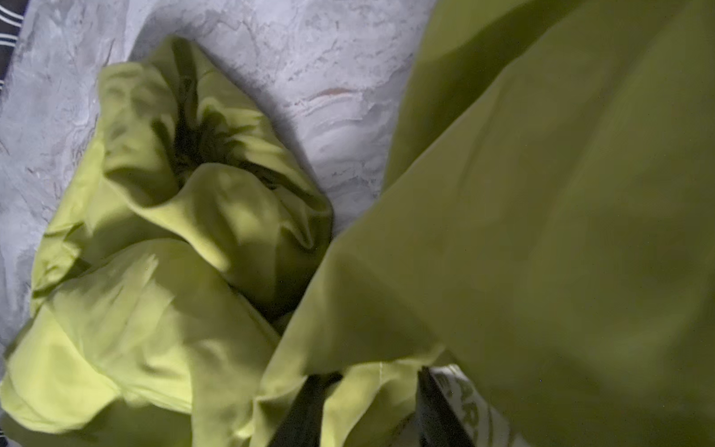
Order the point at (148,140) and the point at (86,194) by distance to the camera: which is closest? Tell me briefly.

the point at (148,140)

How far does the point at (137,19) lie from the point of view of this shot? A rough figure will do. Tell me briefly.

Looks like 18cm.

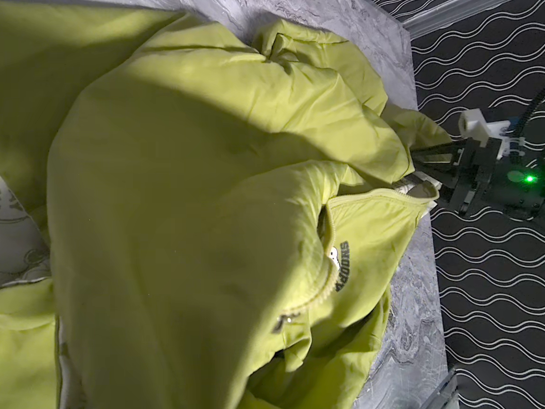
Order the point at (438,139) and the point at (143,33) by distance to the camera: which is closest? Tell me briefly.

the point at (143,33)

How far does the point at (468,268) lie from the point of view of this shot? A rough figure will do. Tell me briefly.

Looks like 82cm.

